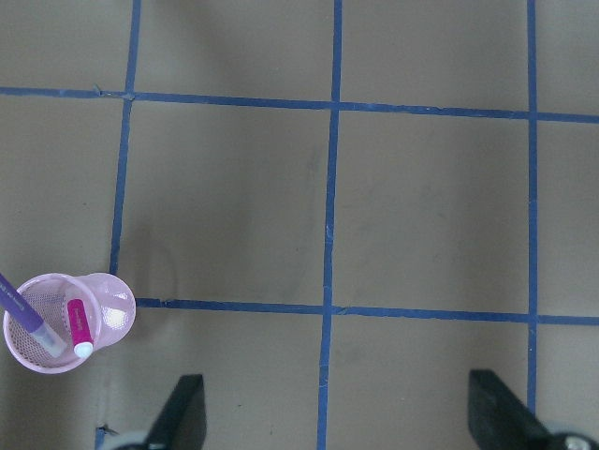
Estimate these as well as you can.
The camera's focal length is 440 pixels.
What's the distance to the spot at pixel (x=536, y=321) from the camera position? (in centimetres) 50 centimetres
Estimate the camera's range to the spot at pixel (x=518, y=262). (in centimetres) 51 centimetres
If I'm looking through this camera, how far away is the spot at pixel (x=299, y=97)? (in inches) 20 inches
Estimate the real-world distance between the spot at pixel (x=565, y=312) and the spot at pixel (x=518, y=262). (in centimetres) 8 centimetres
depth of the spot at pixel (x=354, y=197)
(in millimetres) 508 millimetres
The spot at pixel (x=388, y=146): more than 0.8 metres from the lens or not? Nope
